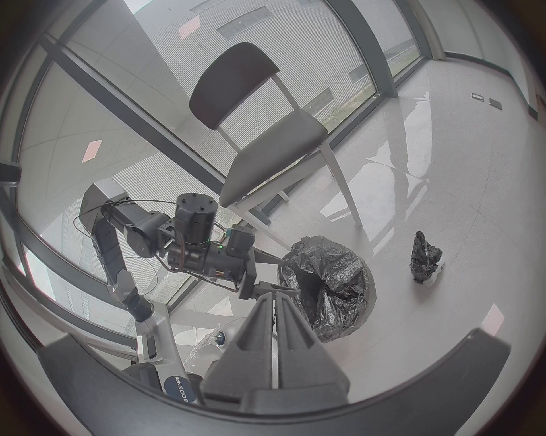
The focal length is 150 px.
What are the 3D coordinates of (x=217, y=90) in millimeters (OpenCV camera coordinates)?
(-223, -515, 449)

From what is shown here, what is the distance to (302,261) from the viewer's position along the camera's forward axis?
0.362m

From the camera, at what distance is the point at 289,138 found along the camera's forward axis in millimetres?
343

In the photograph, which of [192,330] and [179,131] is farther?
[192,330]

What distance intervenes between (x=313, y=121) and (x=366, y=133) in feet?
2.545

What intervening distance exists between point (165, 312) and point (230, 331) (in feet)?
0.844

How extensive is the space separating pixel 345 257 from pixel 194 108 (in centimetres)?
78.9

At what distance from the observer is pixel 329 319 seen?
0.257 meters

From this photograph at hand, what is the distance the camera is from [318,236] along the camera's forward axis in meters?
0.376

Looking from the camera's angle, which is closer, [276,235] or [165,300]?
[276,235]

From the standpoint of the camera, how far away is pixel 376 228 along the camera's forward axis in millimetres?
497

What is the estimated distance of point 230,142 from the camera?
0.627 m

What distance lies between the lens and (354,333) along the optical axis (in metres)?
0.370

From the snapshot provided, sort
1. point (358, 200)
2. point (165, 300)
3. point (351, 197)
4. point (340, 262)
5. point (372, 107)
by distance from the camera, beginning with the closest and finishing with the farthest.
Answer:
1. point (340, 262)
2. point (351, 197)
3. point (358, 200)
4. point (372, 107)
5. point (165, 300)

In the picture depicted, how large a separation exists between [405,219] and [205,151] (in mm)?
992

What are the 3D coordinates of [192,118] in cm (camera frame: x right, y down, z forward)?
(-41.6, -52.1, 61.3)

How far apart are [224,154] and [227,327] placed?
825 millimetres

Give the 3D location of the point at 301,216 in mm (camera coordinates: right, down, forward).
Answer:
(155, -15, 800)

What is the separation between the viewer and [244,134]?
2.242 ft

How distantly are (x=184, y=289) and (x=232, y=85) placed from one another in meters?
1.431

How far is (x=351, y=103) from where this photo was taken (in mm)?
828

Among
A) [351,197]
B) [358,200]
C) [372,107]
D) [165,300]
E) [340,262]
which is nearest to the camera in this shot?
[340,262]
